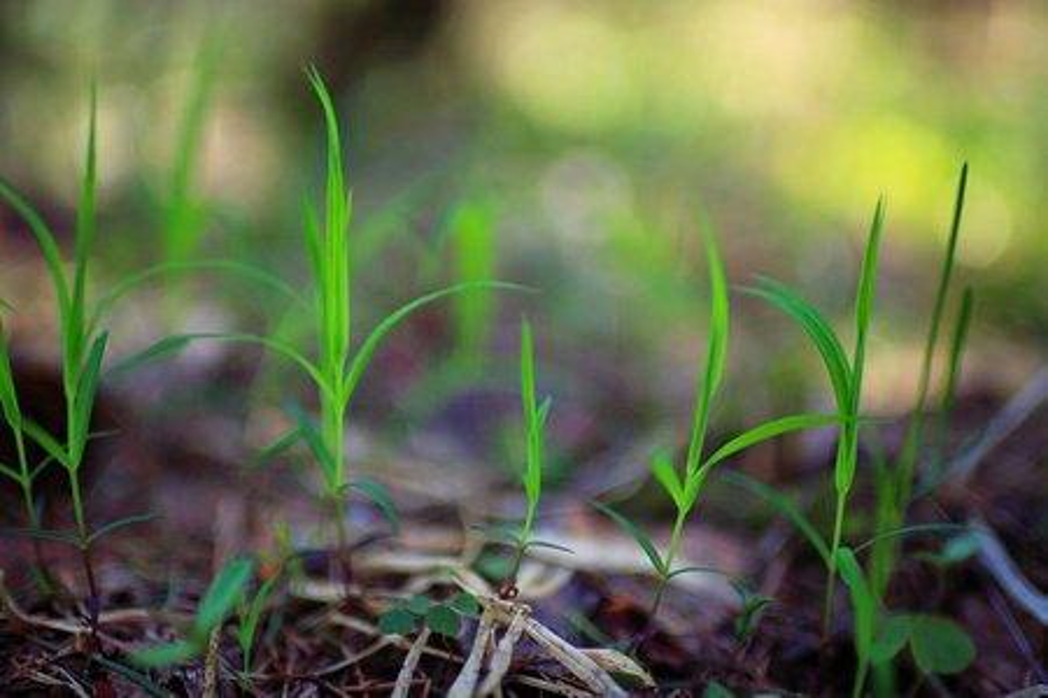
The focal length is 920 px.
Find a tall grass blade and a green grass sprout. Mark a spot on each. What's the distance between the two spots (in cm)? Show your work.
Tall grass blade: pixel (82, 259), depth ≈ 22.8 cm
Green grass sprout: pixel (331, 336), depth ≈ 23.3 cm
Gap in the image plane ≈ 6.4 cm
Depth gap = 23.3 - 22.8 = 0.5 cm
Straight-line distance = √(gap in the image plane² + depth gap²) = √(6.4² + 0.5²) = 6.4 cm
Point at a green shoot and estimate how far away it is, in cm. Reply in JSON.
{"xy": [839, 378], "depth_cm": 22.2}
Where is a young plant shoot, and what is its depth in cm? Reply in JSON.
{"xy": [697, 436], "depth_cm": 22.7}
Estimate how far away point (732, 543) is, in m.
0.312
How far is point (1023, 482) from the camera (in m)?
0.322
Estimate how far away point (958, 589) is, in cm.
27.9
